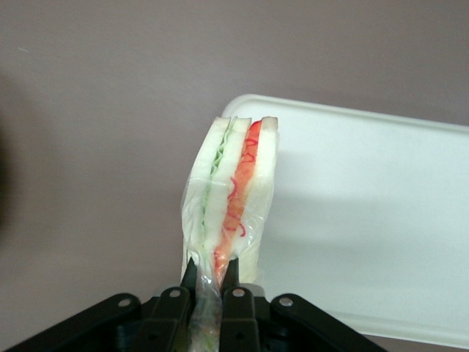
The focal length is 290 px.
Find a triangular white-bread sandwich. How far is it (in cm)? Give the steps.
Position in the image: (227, 201)
Edges: (186, 188), (269, 205)
Size in the image = √((269 - 186)² + (205 - 188)²) = 85 px
Real size ≈ 4.7 cm
Distance from the camera = focal length · real size / size in the image = 290 · 4.7 / 85 = 16.0 cm
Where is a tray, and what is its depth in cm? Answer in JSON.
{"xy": [365, 238], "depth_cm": 34.0}
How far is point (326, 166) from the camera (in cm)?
33.0
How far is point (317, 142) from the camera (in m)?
0.326
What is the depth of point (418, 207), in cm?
33.5
